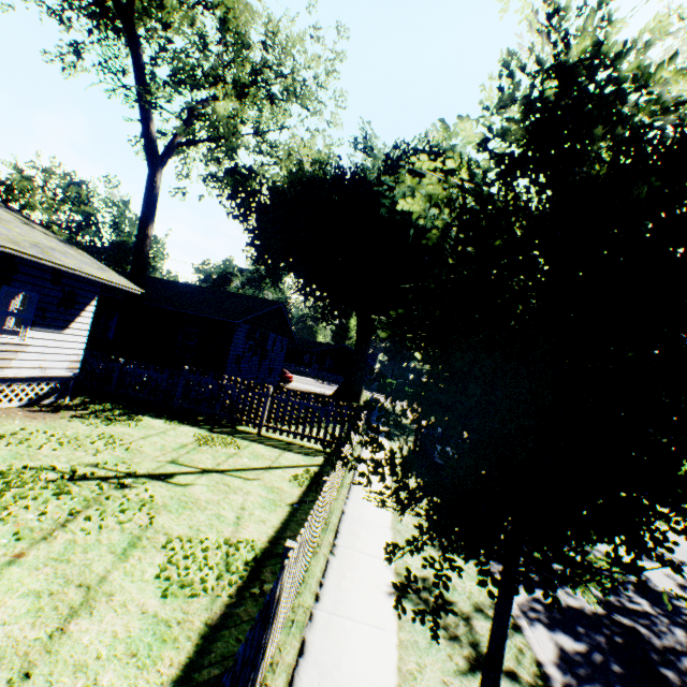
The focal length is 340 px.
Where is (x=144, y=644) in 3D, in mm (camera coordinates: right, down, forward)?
(-2202, 3330, 3799)

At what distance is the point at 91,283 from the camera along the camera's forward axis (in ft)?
40.3

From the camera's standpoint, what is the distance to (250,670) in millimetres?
2998

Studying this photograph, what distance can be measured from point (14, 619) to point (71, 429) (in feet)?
24.1

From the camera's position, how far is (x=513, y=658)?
4621 millimetres

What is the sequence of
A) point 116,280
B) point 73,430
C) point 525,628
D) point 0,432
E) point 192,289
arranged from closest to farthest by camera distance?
point 525,628
point 0,432
point 73,430
point 116,280
point 192,289

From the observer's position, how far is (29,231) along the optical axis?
11391mm

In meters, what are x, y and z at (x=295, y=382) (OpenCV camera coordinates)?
(-5.56, 4.56, 39.97)

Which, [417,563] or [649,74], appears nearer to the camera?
[649,74]

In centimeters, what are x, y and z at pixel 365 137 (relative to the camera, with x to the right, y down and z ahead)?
(209, -1949, 3256)

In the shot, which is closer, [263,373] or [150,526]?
[150,526]

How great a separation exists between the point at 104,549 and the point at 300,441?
354 inches

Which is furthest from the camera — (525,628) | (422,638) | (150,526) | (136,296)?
(136,296)

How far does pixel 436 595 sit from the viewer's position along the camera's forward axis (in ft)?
10.0

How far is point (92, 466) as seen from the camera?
308 inches

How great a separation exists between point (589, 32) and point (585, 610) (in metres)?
8.65

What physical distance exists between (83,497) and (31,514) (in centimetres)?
93

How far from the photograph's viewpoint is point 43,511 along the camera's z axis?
5.65 metres

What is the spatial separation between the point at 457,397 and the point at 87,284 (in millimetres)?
13989

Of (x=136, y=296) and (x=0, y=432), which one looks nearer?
(x=0, y=432)

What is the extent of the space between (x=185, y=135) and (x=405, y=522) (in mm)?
20914

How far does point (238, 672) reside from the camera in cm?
254

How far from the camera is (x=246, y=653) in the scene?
2.65m
